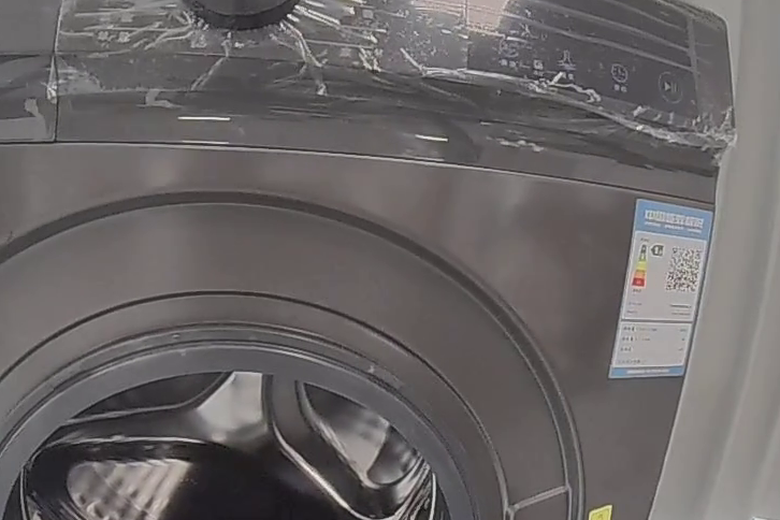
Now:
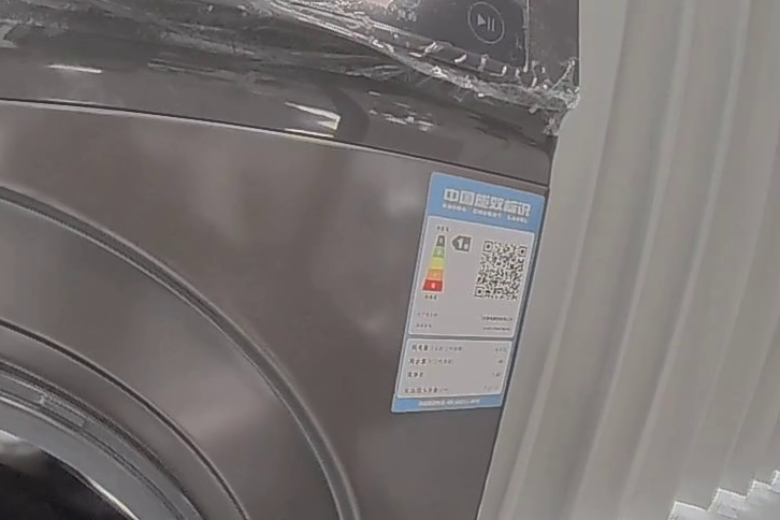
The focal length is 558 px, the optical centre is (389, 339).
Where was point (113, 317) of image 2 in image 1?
[423, 308]
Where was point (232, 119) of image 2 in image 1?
[510, 168]
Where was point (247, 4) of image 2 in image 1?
[522, 89]
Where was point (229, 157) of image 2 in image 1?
[508, 194]
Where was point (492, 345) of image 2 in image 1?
[678, 326]
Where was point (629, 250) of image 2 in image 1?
[757, 250]
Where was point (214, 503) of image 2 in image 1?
[477, 450]
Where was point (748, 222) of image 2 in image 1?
out of view
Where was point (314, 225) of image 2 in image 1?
[561, 240]
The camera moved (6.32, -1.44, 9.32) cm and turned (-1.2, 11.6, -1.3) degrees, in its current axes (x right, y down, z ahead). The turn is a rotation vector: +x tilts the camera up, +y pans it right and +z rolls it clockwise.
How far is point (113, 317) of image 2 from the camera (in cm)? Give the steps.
Match in image 1: (423, 308)
Lens distortion: too large to triangulate
Estimated depth ≈ 19.8 cm
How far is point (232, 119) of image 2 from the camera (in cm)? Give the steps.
Match in image 1: (510, 168)
Lens distortion: too large to triangulate
Estimated depth ≈ 18.8 cm
